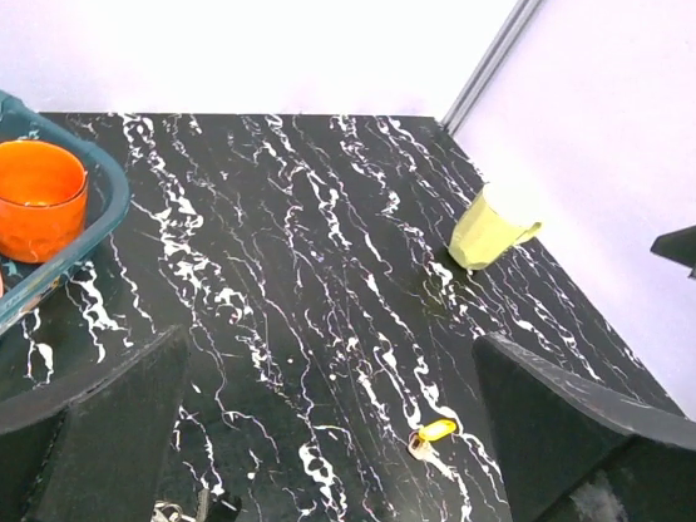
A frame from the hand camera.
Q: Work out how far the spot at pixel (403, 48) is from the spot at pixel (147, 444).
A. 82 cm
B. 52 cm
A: A.
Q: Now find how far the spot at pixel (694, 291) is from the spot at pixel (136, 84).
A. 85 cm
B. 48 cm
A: A.
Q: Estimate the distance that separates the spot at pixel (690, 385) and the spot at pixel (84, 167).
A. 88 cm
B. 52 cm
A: A.
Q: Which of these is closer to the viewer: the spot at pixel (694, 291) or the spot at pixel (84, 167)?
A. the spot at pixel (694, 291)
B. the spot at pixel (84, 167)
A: B.
